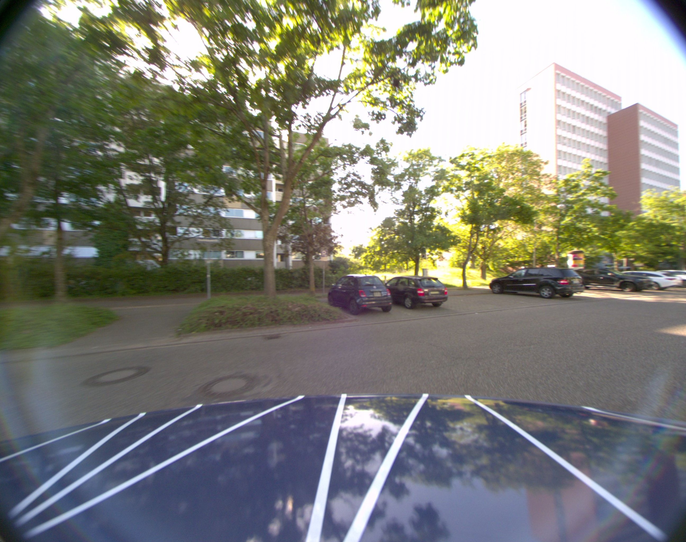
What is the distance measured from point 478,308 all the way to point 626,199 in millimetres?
78741

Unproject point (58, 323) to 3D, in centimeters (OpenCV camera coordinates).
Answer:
(-719, 126, 605)

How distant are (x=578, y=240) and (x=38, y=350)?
33666mm

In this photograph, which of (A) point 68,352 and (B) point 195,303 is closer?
(A) point 68,352

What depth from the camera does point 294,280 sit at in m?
17.5

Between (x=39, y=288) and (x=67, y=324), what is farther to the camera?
(x=39, y=288)

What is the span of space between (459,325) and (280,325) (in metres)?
5.76

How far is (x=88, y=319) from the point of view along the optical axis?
7.35 meters

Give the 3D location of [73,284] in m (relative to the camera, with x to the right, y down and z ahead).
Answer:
(-14.58, 0.59, 12.99)

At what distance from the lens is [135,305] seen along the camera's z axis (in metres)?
12.3

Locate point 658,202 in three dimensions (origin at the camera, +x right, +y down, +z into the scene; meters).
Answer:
(29.00, -6.60, 22.27)

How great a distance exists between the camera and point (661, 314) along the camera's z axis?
8.92 meters

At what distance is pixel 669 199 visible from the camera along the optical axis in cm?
2350

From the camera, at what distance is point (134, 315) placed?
9554 millimetres

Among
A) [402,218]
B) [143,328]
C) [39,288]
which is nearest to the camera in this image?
[143,328]

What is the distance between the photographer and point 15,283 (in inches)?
476

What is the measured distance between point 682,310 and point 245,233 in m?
37.6

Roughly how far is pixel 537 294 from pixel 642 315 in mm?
4901

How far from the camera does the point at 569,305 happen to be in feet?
39.3

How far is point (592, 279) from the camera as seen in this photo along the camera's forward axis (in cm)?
1834

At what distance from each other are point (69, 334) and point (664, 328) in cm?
1616

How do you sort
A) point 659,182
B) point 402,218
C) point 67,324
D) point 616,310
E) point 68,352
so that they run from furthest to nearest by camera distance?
point 659,182 > point 402,218 > point 616,310 > point 67,324 > point 68,352
